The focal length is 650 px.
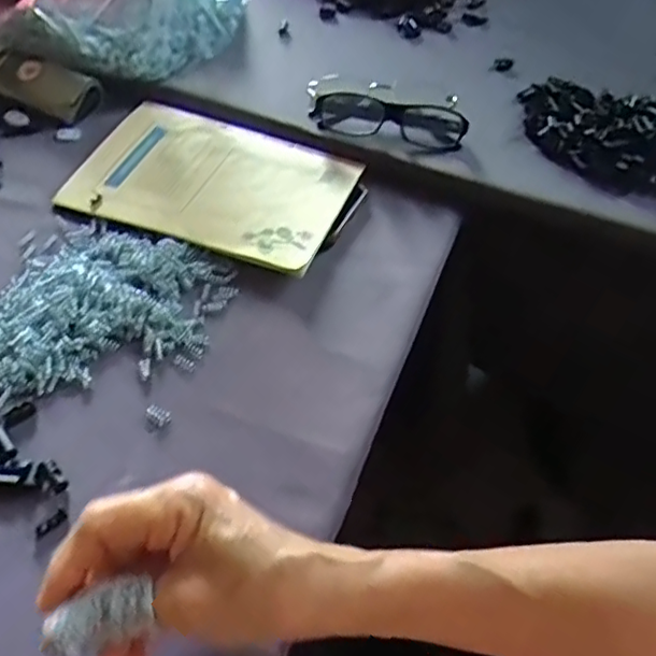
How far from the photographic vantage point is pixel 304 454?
1.253 feet

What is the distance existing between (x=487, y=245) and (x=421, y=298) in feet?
0.54

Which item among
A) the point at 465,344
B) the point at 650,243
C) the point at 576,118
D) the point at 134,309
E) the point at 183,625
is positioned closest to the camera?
the point at 183,625

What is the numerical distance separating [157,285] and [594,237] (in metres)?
0.34

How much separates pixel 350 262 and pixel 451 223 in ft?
0.30

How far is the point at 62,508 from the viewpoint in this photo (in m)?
0.34

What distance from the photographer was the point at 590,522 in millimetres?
782

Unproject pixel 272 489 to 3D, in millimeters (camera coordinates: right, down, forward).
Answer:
(-32, 93, 375)

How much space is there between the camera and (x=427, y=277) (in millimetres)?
480

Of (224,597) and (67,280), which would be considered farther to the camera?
(67,280)

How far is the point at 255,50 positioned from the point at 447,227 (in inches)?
12.37

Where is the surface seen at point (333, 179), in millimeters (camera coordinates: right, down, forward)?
(5, -123, 541)

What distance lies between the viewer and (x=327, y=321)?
0.45 metres

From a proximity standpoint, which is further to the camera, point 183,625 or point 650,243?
point 650,243

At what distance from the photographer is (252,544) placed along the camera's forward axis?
0.26 m

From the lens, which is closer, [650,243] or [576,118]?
[650,243]

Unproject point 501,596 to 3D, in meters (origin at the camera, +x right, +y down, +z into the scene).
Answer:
(0.077, 0.119, 0.291)

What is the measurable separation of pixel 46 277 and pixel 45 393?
9.1cm

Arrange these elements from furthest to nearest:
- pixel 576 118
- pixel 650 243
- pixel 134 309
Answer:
pixel 576 118 → pixel 650 243 → pixel 134 309

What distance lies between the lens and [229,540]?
26.1 cm

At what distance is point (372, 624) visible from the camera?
0.28 meters

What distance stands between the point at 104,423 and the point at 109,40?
15.23 inches

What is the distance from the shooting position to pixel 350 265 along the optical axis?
49.4 centimetres
